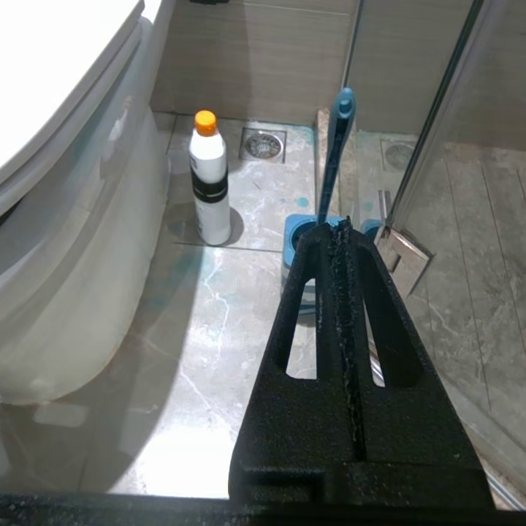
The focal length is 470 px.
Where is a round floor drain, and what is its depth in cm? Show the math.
Position in the image: (261, 145)
Endpoints: (244, 144), (282, 148)
Size in pixels = √((282 − 244)² + (148 − 144)²) = 38 px
True size ≈ 8.4 cm
Distance = focal length × true size ÷ size in pixels = 470 × 8.4 ÷ 38 = 103.9 cm
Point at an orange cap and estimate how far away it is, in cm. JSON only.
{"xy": [203, 117], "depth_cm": 70.6}
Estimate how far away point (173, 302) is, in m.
0.832
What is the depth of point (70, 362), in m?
0.673
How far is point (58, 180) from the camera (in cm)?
43.7
